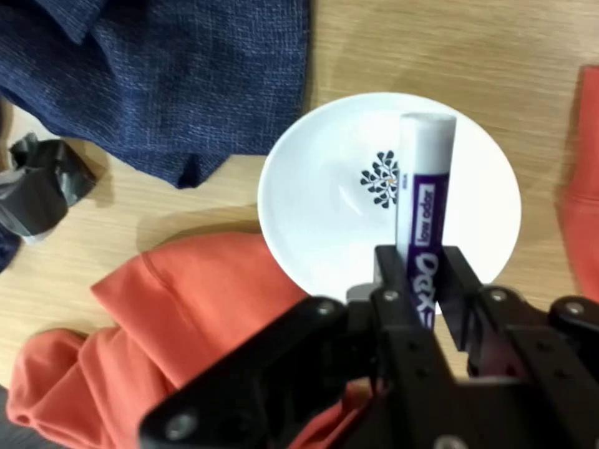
larger camera distance the white-and-purple marker at (429, 181) or the bowl at (322, 206):
The bowl
depth to pixel (488, 335):
11.0 cm
lens-to-pixel (586, 72) distance:
24.8 cm
true distance the bowl at (322, 206) to pixel (504, 206):
11.9 cm
